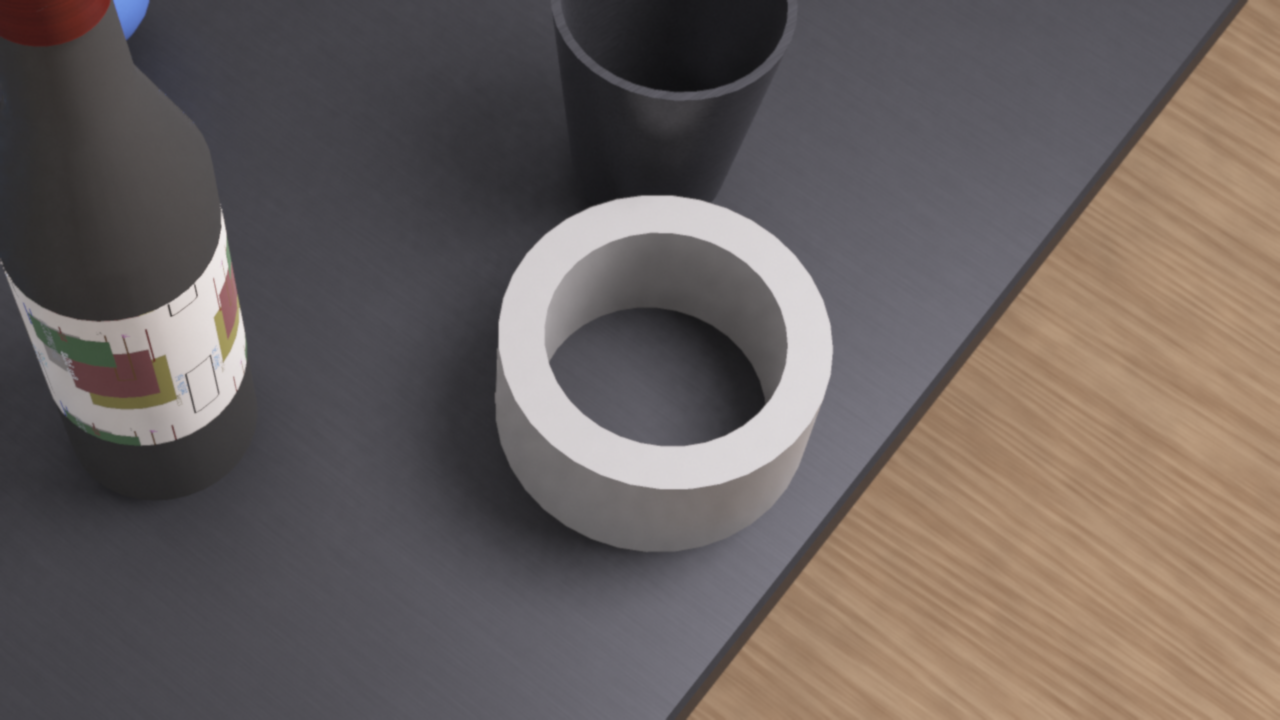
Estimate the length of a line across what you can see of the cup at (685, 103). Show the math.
Actual span ~ 6.4 cm
Edge pixels: (564, 103), (761, 103)
Span in the image = 761 - 564 = 197 px
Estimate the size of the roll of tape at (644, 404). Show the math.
Actual span ~ 11.3 cm
Edge pixels: (599, 540), (711, 204)
Span in the image = sqrt((711 - 599)**2 + (540 - 204)**2) = 354 px
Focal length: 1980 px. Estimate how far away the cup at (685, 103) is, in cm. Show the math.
Distance from the camera = focal length * actual span / span in the image = 1980 * 6.4 / 197 = 64.3 cm
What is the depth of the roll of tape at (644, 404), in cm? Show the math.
Distance from the camera = focal length * actual span / span in the image = 1980 * 11.3 / 354 = 63.2 cm
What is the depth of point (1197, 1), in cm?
75.8
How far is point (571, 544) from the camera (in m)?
0.629
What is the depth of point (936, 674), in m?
1.366
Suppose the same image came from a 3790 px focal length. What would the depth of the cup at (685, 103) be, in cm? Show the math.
Distance from the camera = focal length * actual span / span in the image = 3790 * 6.4 / 197 = 123.1 cm
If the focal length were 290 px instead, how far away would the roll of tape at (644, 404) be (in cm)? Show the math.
Distance from the camera = focal length * actual span / span in the image = 290 * 11.3 / 354 = 9.3 cm
